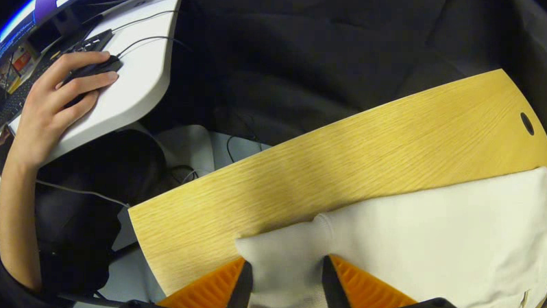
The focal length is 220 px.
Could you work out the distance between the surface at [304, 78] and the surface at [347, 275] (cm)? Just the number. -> 76.7
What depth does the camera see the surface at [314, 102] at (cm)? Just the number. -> 84.8
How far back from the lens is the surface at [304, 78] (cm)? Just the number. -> 75.6
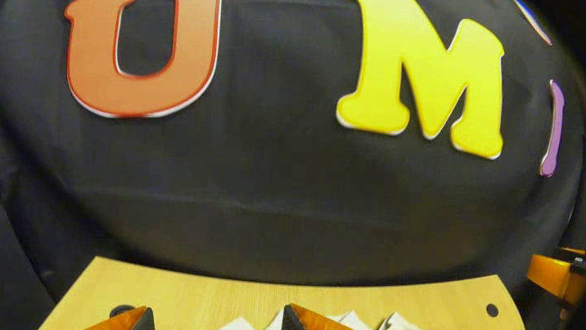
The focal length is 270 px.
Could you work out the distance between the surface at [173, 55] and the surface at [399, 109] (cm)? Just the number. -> 31.3
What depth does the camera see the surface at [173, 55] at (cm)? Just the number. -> 29.4
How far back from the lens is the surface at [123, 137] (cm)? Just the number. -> 31.9
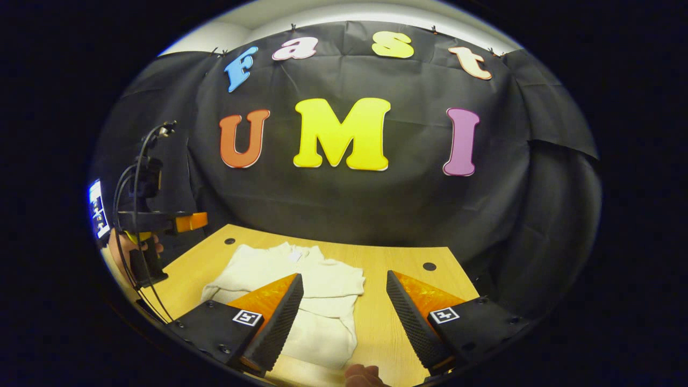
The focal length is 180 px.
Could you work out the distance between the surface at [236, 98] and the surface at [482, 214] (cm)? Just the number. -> 134.7
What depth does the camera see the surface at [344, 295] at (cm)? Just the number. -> 40.8
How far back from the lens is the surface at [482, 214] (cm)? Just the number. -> 62.3
